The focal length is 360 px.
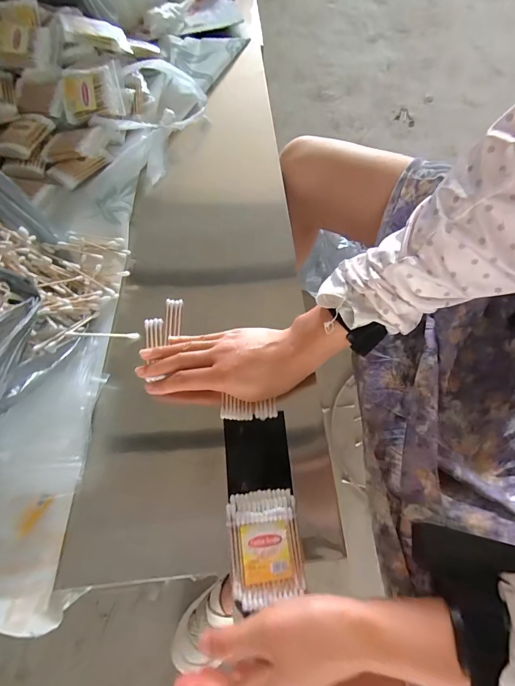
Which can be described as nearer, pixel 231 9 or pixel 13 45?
pixel 13 45

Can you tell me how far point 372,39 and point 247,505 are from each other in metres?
2.028

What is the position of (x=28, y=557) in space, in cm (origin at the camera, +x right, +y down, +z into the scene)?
(-19.4, 18.2, 30.2)

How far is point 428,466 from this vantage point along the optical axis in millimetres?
323

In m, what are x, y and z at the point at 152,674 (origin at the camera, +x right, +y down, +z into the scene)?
(-0.206, 0.652, 0.700)

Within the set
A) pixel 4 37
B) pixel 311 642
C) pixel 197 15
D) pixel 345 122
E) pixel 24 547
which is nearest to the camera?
pixel 311 642

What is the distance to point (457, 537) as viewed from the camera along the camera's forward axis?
271 millimetres

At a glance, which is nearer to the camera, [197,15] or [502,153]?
[502,153]

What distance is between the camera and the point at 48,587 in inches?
11.82

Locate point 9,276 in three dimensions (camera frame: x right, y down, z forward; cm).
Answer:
(-22.0, -5.9, 31.6)

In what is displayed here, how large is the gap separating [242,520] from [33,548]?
0.181 m

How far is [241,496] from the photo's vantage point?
0.326m

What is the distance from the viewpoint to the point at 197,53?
59.3 cm

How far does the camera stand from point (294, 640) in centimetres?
23.3

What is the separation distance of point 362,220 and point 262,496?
0.373 m

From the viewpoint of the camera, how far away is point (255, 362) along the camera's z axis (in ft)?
1.095

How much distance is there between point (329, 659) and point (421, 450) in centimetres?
17.9

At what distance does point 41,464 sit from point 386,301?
0.330m

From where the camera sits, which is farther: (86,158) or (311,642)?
(86,158)

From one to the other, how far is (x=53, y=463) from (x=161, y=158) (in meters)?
0.398

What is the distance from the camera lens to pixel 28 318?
0.998ft

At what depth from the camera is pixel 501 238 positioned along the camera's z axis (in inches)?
9.87

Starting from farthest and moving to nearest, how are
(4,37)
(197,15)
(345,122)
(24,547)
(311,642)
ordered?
(345,122), (197,15), (4,37), (24,547), (311,642)
